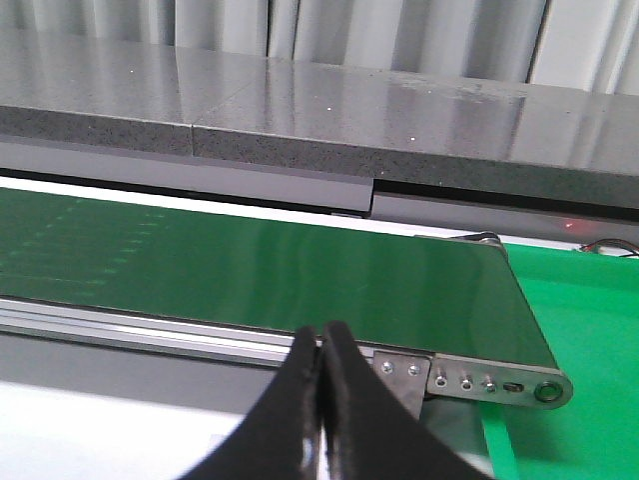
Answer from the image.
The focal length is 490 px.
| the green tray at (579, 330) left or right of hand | right |
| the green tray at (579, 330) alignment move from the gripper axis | right: 22.5 centimetres, down: 16.4 centimetres |
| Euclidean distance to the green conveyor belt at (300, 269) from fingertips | 24.2 centimetres |
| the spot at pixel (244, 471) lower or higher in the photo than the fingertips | lower |
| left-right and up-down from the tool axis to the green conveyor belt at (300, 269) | left: 1.7 centimetres, down: 8.3 centimetres |
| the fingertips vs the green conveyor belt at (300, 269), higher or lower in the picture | lower |
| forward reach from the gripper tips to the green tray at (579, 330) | 27.8 centimetres |
